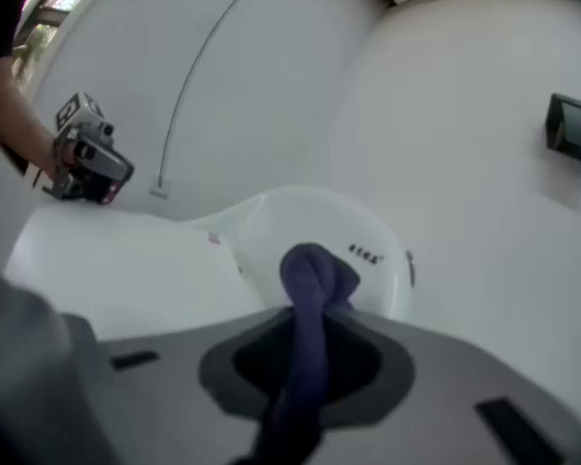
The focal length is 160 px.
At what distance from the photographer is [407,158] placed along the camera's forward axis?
40.1 cm

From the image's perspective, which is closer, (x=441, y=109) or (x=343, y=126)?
(x=441, y=109)

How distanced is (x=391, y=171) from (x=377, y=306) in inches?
18.12

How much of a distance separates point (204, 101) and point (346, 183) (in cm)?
73.3

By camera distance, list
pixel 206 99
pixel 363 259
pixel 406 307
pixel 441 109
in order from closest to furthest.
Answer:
pixel 406 307 < pixel 363 259 < pixel 441 109 < pixel 206 99

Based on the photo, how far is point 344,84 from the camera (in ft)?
2.318

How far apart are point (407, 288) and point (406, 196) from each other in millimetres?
365

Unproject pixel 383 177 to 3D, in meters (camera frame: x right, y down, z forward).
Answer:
(0.289, -0.174, 0.458)

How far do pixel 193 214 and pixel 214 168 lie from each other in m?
0.245

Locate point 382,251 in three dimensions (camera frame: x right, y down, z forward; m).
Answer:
(0.090, 0.020, 0.149)

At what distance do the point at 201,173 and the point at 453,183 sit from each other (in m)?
0.939

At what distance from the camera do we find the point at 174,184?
26.74 inches

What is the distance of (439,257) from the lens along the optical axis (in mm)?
297

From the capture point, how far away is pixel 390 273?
5.32 inches

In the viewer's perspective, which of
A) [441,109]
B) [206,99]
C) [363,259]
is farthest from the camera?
[206,99]

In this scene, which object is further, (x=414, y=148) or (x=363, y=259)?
(x=414, y=148)

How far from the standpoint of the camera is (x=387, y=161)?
0.453 meters

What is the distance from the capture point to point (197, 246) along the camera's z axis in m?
0.242

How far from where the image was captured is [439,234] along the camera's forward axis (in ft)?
1.003

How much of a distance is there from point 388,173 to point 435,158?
5.76 inches

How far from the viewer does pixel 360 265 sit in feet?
0.543

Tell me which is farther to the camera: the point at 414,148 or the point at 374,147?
the point at 374,147

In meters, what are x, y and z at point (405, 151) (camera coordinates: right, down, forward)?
(0.348, -0.248, 0.408)
